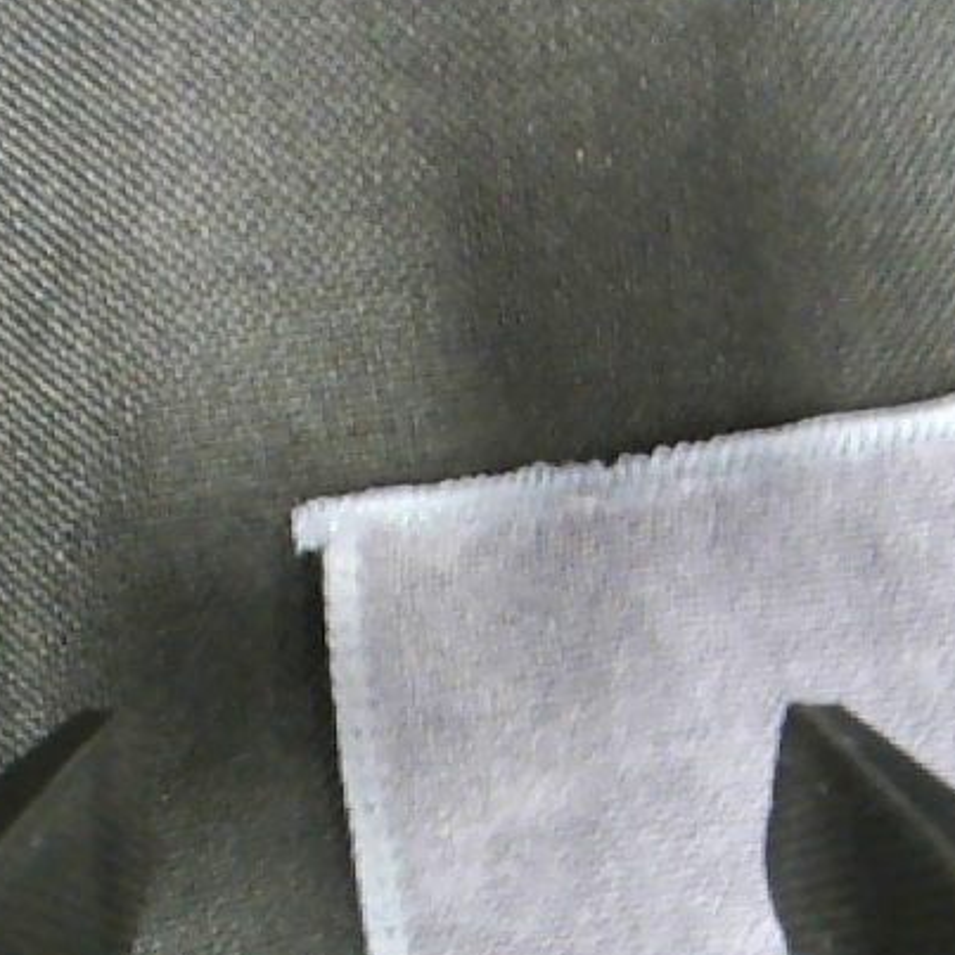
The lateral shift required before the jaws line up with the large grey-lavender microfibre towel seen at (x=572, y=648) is 1.6 centimetres to the right.
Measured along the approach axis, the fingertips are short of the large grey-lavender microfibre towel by 3.7 centimetres.
